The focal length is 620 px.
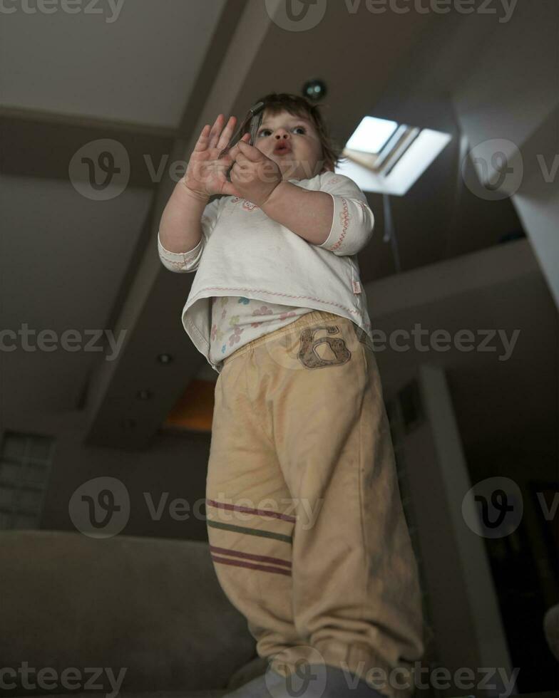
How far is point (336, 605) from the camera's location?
2.16 feet

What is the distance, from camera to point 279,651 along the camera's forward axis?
0.73 m

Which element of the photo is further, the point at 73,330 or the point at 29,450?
the point at 29,450

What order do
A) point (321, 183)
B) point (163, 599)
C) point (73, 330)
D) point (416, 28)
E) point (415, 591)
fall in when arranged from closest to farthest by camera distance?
point (415, 591)
point (321, 183)
point (163, 599)
point (416, 28)
point (73, 330)

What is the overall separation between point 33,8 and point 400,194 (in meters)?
2.02

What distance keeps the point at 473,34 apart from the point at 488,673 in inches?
104

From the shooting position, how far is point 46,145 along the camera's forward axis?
7.87ft

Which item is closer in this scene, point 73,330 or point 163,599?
point 163,599

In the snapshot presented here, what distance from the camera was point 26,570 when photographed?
3.65ft

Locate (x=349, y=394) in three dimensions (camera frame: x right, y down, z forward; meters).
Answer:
(0.09, 0.06, 0.78)

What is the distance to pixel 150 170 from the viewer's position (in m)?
2.55

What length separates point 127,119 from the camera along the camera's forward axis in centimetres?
227

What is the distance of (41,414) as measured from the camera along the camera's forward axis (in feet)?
14.6

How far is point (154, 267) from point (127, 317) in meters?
0.61

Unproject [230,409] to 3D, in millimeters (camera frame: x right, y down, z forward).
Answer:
(-68, 84, 853)

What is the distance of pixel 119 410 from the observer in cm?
402

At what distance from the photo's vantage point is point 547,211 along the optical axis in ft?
6.79

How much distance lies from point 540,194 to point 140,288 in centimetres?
179

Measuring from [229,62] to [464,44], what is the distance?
0.99 metres

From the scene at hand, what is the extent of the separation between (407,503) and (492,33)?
2644mm

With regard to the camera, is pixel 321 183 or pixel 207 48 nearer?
pixel 321 183

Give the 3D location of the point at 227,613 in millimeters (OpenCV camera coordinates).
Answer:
(-106, 541, 1257)

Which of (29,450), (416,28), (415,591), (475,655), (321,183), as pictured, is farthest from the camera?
(29,450)
